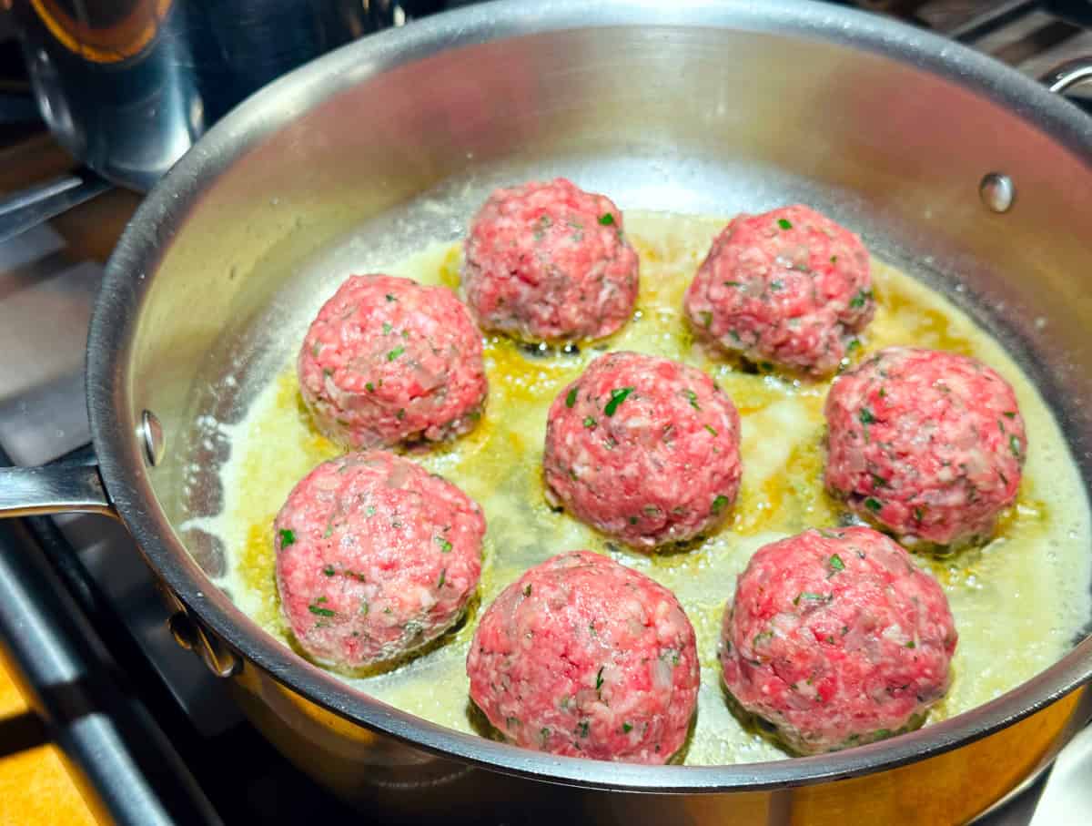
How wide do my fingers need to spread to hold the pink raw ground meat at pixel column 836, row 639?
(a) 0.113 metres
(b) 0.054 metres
b
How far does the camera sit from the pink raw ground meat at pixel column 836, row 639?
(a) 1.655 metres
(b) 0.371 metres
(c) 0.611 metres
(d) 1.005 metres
b
